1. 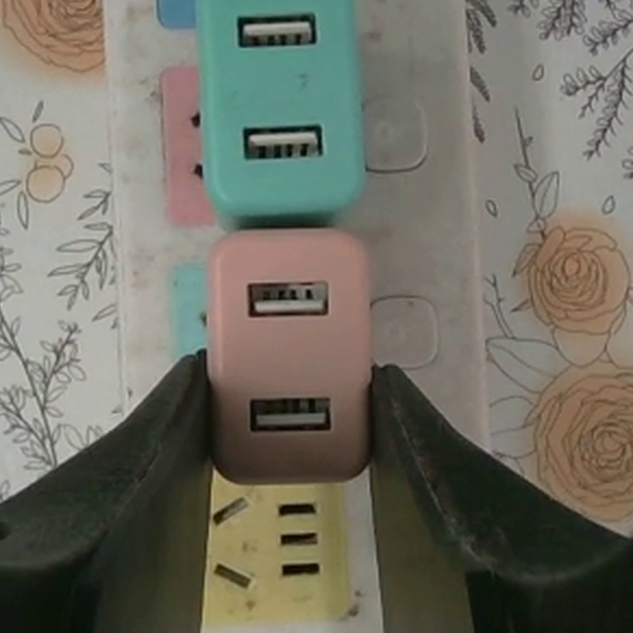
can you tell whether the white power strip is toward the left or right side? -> right
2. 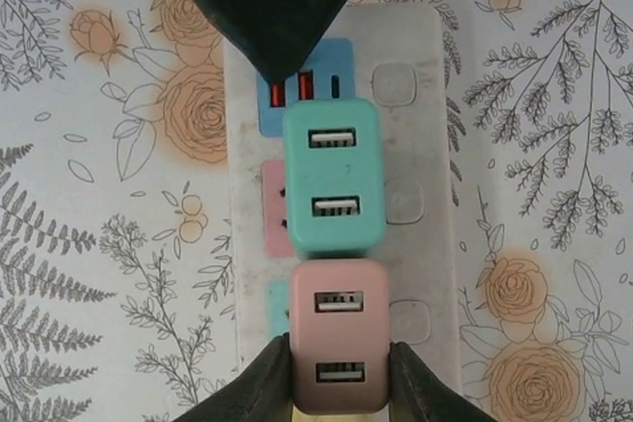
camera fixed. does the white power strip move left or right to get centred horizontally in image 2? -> left
